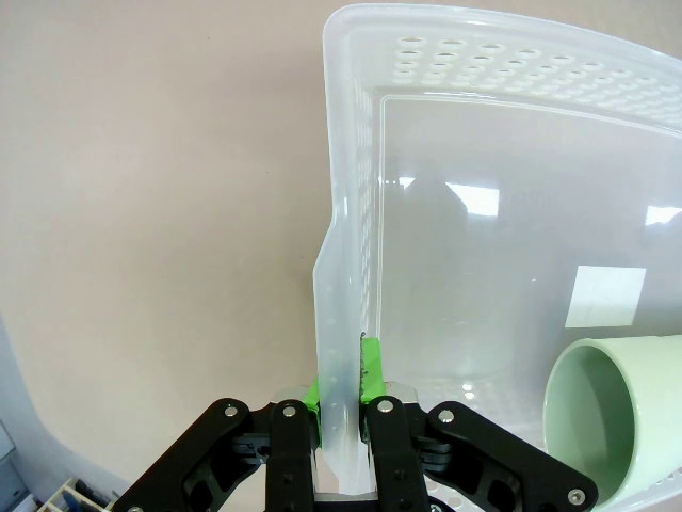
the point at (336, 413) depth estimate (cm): 11.9
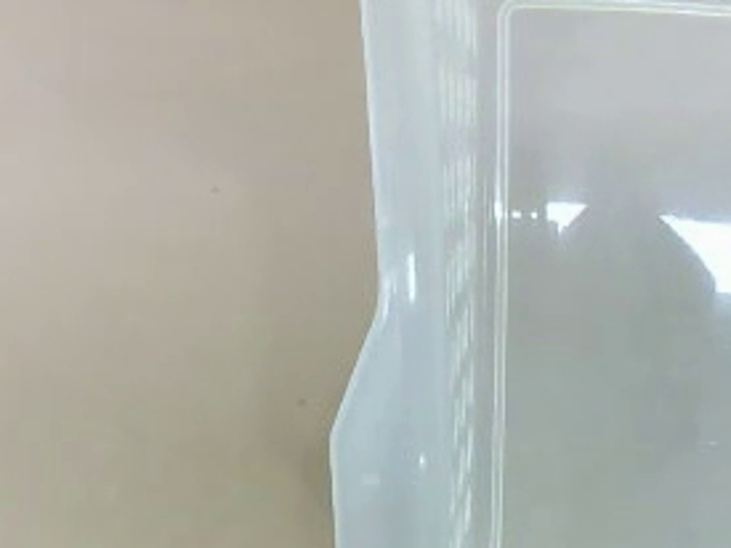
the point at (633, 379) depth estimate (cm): 20.2
